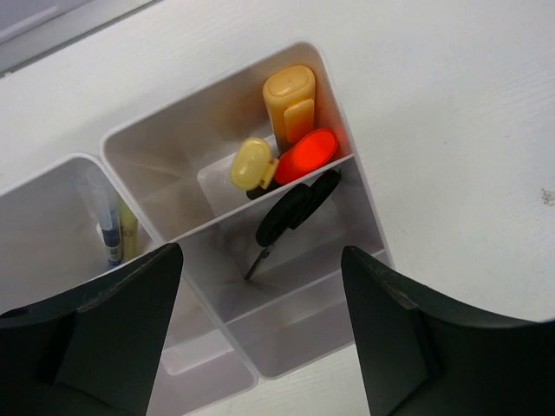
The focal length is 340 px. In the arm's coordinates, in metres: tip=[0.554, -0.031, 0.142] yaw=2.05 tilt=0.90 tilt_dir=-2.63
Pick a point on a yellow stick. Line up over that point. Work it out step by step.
Yellow stick: pixel (290, 100)
Going straight down, the gripper lands at: (266, 245)
Offset right in the image ≈ 0.013 m
Offset up in the image ≈ 0.064 m
Image right, in the arm's axes = (cos(yaw), sin(yaw)) = (cos(2.05), sin(2.05)) = (-0.461, 0.887)
Image up, in the arm's axes = (-sin(yaw), cos(yaw)) = (-0.887, -0.461)
Move = offset right · image right + offset up · image up = 0.013 · (-0.461, 0.887) + 0.064 · (-0.887, -0.461) = (-0.063, -0.018) m
New position = tip + move = (0.554, -0.031) + (-0.063, -0.018) = (0.491, -0.049) m
Length of the move = √((-0.063)² + (-0.018)²) = 0.066 m
Lined up to begin with (within 0.02 m)? 0.066 ≥ 0.02, so no
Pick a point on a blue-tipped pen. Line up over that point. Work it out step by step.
Blue-tipped pen: pixel (108, 234)
Going straight down, the gripper lands at: (266, 245)
Offset right in the image ≈ -0.088 m
Offset up in the image ≈ 0.005 m
Image right, in the arm's axes = (cos(yaw), sin(yaw)) = (cos(2.05), sin(2.05)) = (-0.461, 0.887)
Image up, in the arm's axes = (-sin(yaw), cos(yaw)) = (-0.887, -0.461)
Move = offset right · image right + offset up · image up = -0.088 · (-0.461, 0.887) + 0.005 · (-0.887, -0.461) = (0.036, -0.080) m
New position = tip + move = (0.554, -0.031) + (0.036, -0.080) = (0.590, -0.111) m
Length of the move = √(0.036² + (-0.080)²) = 0.088 m
Lined up to begin with (within 0.02 m)? 0.088 ≥ 0.02, so no
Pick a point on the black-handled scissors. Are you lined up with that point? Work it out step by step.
Black-handled scissors: pixel (295, 208)
Going straight down, the gripper lands at: (266, 245)
Offset right in the image ≈ 0.016 m
Offset up in the image ≈ 0.020 m
Image right, in the arm's axes = (cos(yaw), sin(yaw)) = (cos(2.05), sin(2.05)) = (-0.461, 0.887)
Image up, in the arm's axes = (-sin(yaw), cos(yaw)) = (-0.887, -0.461)
Move = offset right · image right + offset up · image up = 0.016 · (-0.461, 0.887) + 0.020 · (-0.887, -0.461) = (-0.025, 0.005) m
New position = tip + move = (0.554, -0.031) + (-0.025, 0.005) = (0.529, -0.026) m
Length of the move = √((-0.025)² + 0.005²) = 0.025 m
Lined up (within 0.02 m)? 0.025 ≥ 0.02, so no
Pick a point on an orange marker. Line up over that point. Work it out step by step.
Orange marker: pixel (305, 156)
Going straight down, the gripper lands at: (266, 245)
Offset right in the image ≈ 0.020 m
Offset up in the image ≈ 0.043 m
Image right, in the arm's axes = (cos(yaw), sin(yaw)) = (cos(2.05), sin(2.05)) = (-0.461, 0.887)
Image up, in the arm's axes = (-sin(yaw), cos(yaw)) = (-0.887, -0.461)
Move = offset right · image right + offset up · image up = 0.020 · (-0.461, 0.887) + 0.043 · (-0.887, -0.461) = (-0.047, -0.002) m
New position = tip + move = (0.554, -0.031) + (-0.047, -0.002) = (0.507, -0.033) m
Length of the move = √((-0.047)² + (-0.002)²) = 0.047 m
Lined up to begin with (within 0.02 m)? 0.047 ≥ 0.02, so no
